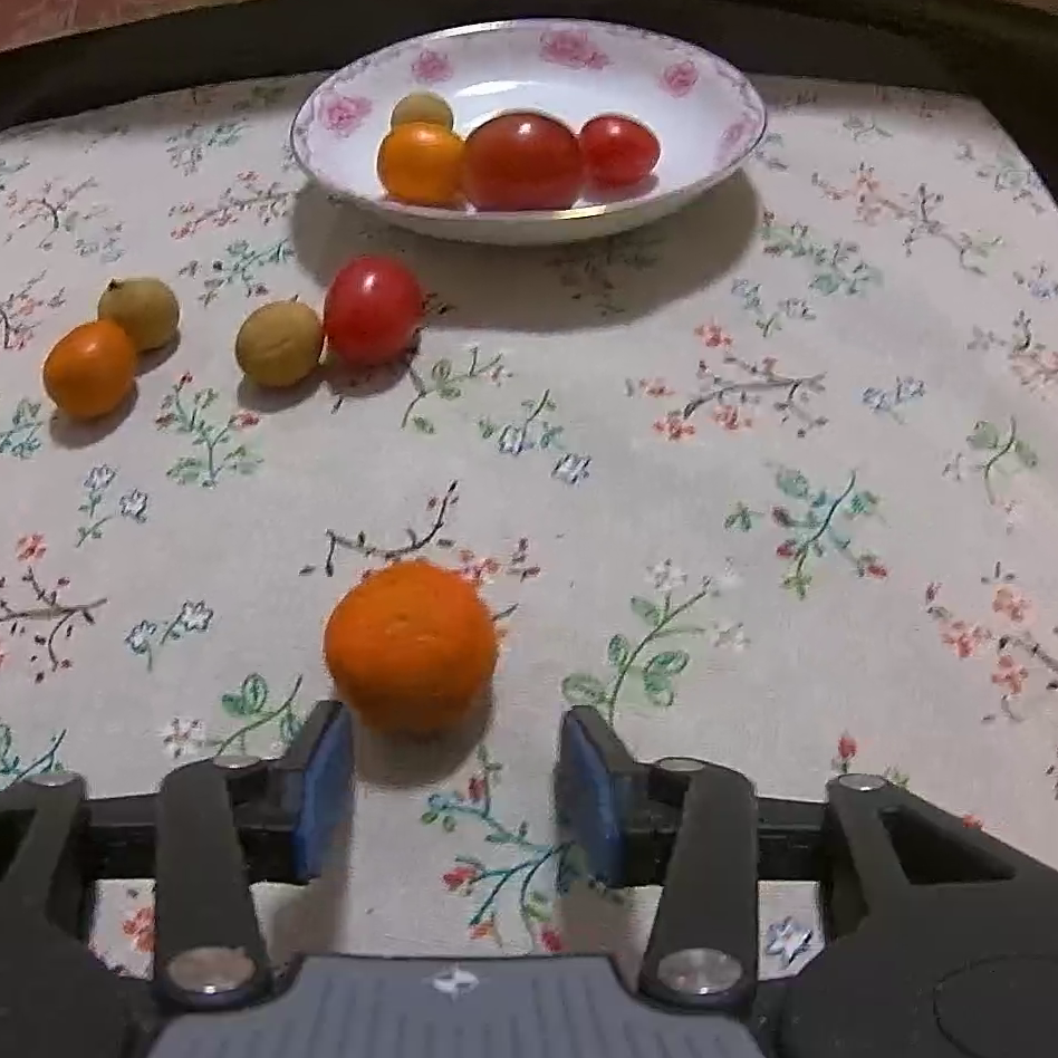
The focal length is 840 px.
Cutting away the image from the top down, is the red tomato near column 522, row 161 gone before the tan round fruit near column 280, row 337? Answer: yes
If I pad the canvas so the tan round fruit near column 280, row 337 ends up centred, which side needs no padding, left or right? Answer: right
